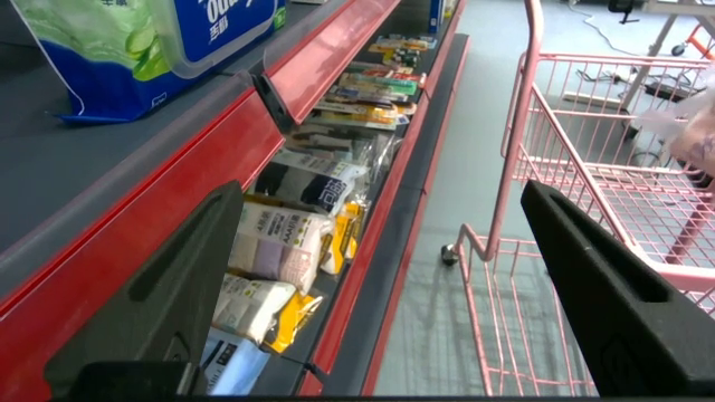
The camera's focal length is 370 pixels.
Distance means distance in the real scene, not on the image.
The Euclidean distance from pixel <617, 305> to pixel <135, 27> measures 0.206 m.
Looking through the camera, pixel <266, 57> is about 0.234 m away.
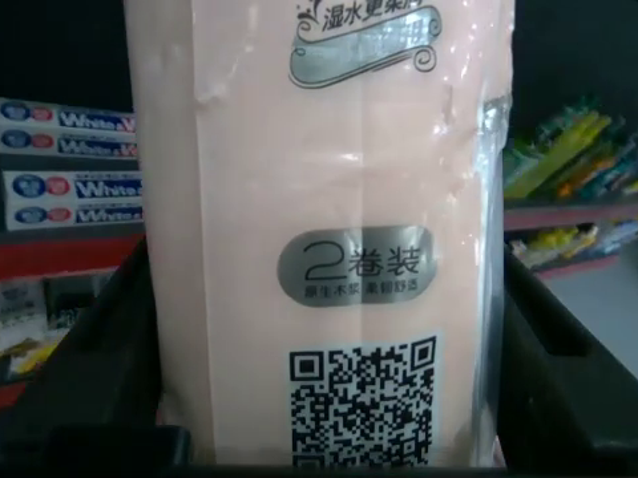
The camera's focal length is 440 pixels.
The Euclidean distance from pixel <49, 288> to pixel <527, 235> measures 1.279 m.
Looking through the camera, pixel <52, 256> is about 0.389 m away.
